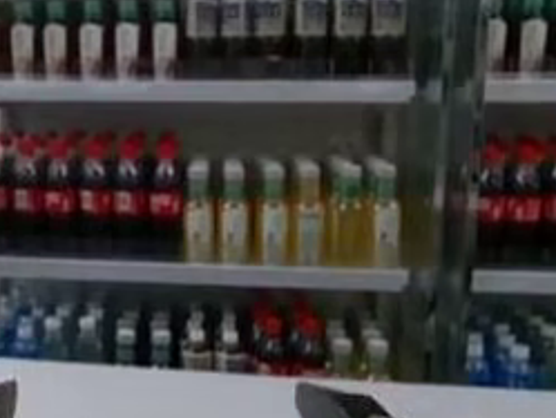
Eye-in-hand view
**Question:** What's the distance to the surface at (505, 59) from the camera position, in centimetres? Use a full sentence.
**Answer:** Measured from the camera, the surface at (505, 59) is 156.4 cm away.

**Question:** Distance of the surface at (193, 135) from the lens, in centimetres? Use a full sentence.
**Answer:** The distance between the lens and the surface at (193, 135) is 177.1 cm.

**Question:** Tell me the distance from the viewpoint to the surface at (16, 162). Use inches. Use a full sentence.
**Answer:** The surface at (16, 162) is at a depth of 57.8 in.

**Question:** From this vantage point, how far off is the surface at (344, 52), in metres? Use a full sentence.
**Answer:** In camera coordinates, the surface at (344, 52) has a depth of 1.532 m.

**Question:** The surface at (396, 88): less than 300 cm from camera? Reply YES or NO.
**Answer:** YES.

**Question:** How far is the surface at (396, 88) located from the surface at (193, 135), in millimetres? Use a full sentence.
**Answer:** Measured in 3D, the distance from the surface at (396, 88) to the surface at (193, 135) is 501 mm.

